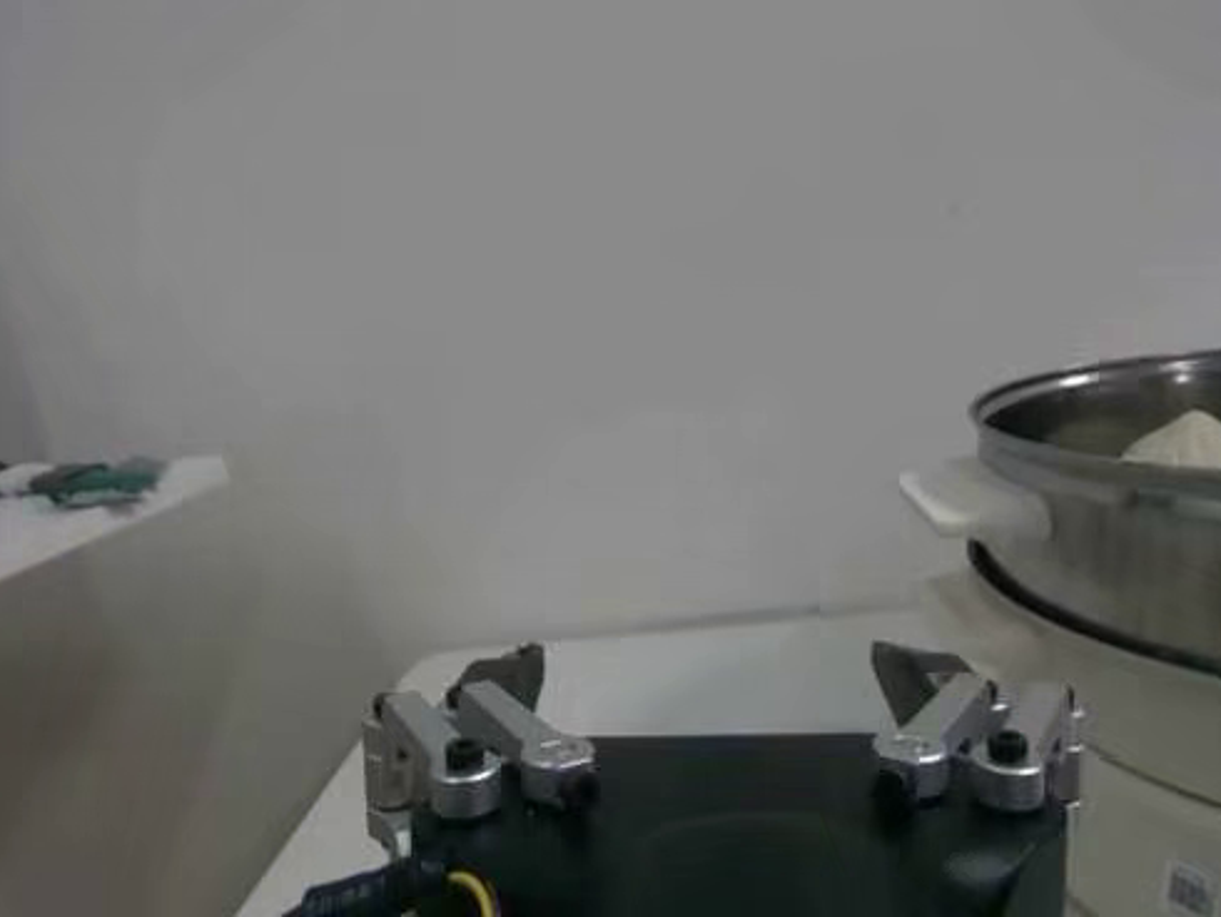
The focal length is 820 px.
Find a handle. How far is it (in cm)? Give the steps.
Location: (973, 504)
Edge pixels: (910, 498), (1040, 498)
Size in the image = 1040 - 910 = 130 px
True size ≈ 5.5 cm
Distance = focal length × true size / size in the image = 820 × 5.5 / 130 = 34.7 cm
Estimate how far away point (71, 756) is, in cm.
77.2
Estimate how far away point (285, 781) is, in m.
0.778
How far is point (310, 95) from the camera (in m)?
0.624
